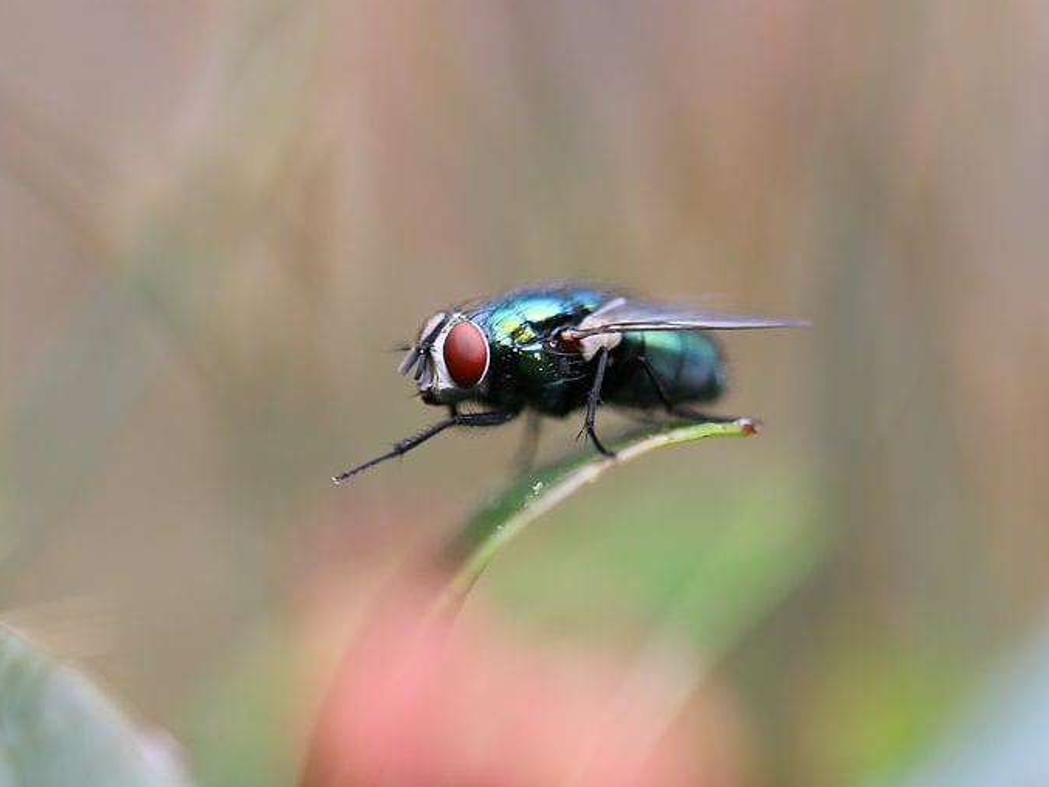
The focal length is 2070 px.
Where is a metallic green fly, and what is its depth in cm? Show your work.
Position in the image: (564, 360)
Endpoints: (402, 369), (801, 323)
Size in pixels = √((801 − 402)² + (369 − 323)²) = 402 px
True size ≈ 1.1 cm
Distance = focal length × true size ÷ size in pixels = 2070 × 1.1 ÷ 402 = 5.7 cm
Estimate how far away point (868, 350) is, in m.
0.075
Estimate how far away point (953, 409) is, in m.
0.076
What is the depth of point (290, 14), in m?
0.066
